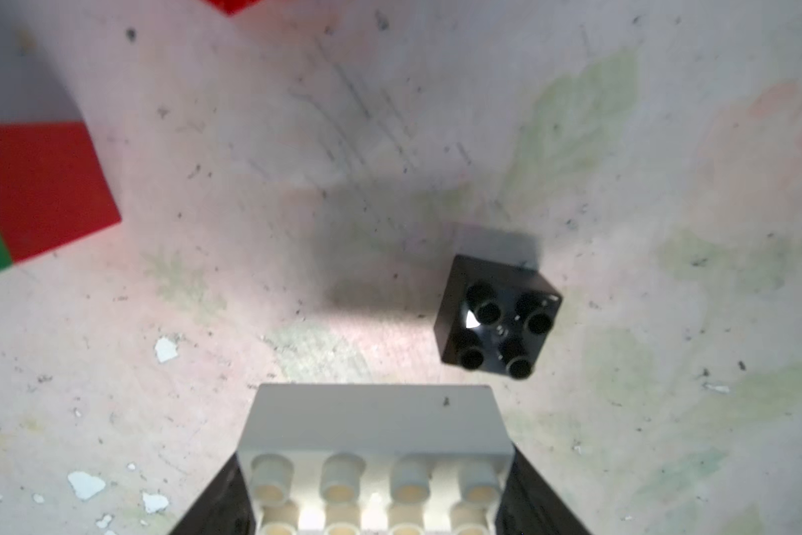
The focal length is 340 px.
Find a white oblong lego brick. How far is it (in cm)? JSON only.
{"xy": [270, 481], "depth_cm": 7.3}
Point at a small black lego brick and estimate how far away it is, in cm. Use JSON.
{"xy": [500, 300], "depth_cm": 10.4}
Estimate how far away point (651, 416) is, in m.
0.14
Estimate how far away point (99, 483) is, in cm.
17.3
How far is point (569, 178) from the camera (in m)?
0.11
